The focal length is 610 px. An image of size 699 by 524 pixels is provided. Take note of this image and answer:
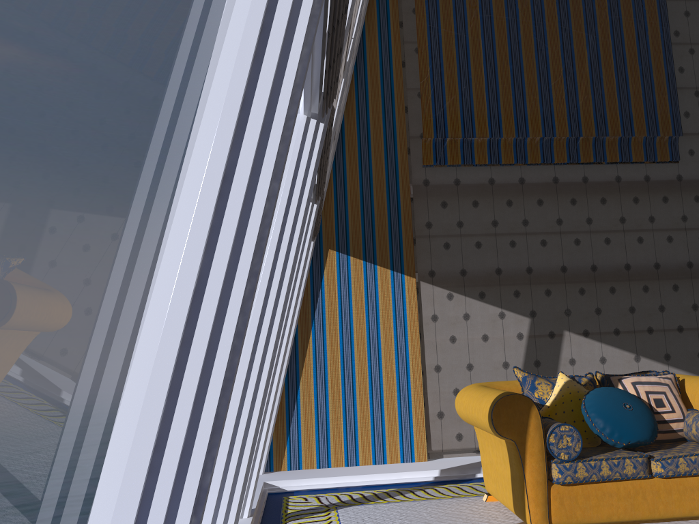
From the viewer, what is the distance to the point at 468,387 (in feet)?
14.5

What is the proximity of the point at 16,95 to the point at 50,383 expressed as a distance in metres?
9.97

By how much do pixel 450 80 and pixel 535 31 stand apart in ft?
3.45

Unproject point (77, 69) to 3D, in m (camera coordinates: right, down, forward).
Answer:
(-10.31, -7.18, 21.89)

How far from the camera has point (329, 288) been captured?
5.67 meters

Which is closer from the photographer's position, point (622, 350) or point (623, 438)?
point (623, 438)

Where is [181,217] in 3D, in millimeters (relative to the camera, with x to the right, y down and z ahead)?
(-1000, -279, 3351)

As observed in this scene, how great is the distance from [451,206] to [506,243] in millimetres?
650

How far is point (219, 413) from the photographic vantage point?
1.10 meters

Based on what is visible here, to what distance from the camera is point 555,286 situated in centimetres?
592

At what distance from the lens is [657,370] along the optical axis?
590 centimetres

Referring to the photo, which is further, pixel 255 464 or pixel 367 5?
pixel 367 5

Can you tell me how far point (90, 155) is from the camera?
835 inches

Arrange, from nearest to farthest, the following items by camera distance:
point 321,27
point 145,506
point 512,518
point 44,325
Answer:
point 145,506
point 321,27
point 512,518
point 44,325

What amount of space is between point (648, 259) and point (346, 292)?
3.05m

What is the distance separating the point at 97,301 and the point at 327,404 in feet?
54.6

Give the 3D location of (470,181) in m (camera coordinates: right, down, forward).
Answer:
(1.07, -0.86, 5.99)

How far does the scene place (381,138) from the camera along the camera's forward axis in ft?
19.4

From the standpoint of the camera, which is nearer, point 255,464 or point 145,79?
point 255,464

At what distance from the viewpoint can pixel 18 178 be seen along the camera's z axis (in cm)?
2025

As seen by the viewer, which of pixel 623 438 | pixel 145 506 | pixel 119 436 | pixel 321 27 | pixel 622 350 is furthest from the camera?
pixel 622 350

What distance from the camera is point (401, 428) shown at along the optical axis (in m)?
5.56

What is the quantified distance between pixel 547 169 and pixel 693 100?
1808 mm
